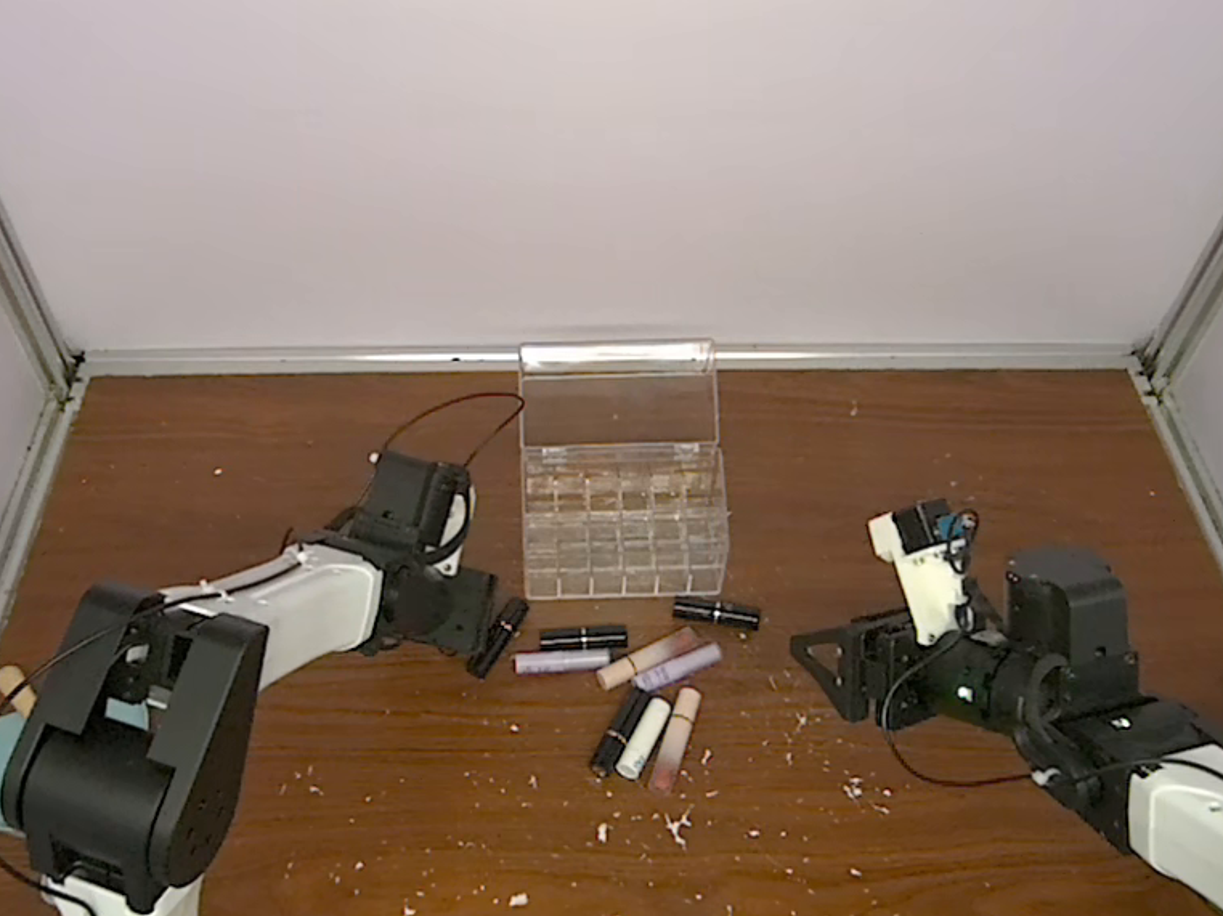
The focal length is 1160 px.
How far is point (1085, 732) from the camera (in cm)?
63.0
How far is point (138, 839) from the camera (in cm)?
52.4
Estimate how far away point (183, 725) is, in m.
0.536
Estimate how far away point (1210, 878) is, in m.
0.562
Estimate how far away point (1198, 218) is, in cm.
112.4
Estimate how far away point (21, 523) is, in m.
1.174
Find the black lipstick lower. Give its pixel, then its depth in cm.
(631, 701), 97.1 cm
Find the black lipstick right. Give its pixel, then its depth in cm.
(687, 605), 103.5 cm
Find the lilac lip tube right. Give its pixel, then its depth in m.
(697, 660), 0.994 m
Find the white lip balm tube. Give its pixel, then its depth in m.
(649, 722), 0.954 m
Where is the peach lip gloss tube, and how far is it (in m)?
(617, 672), 0.985 m
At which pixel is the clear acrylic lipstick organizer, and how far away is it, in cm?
(621, 470), 109.3 cm
